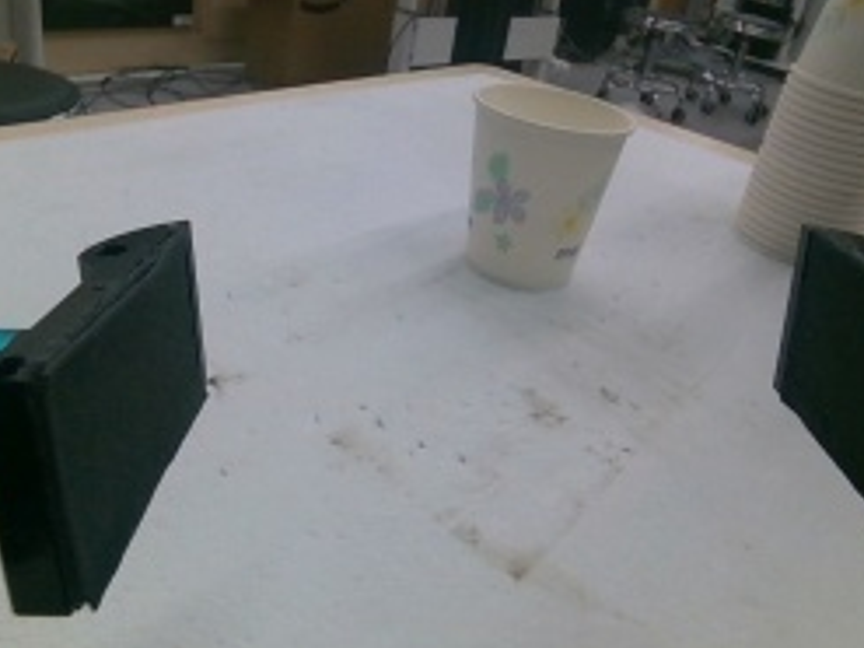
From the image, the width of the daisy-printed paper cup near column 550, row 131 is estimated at 6 cm.
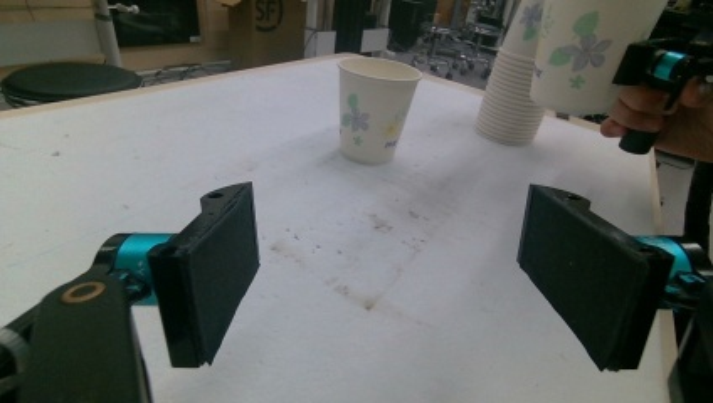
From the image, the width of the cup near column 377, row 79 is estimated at 6 cm.
